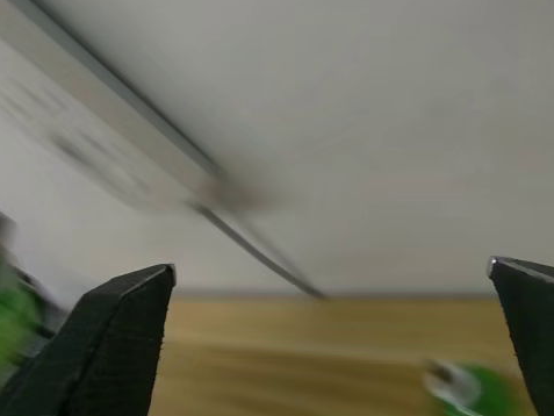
viewer distance to the spot at pixel x=439, y=104 = 22.4 cm
camera range to the spot at pixel x=143, y=114 = 26.9 cm
larger camera distance the spot at pixel x=88, y=79 or the spot at pixel x=531, y=365 = The spot at pixel x=88, y=79
the spot at pixel x=283, y=123 camera range = 27.8 cm
sensor-to-spot at pixel x=204, y=72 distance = 26.6 cm
the spot at pixel x=531, y=365 to the spot at pixel x=439, y=104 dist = 16.7 cm
range to the spot at pixel x=88, y=384 = 6.2 cm
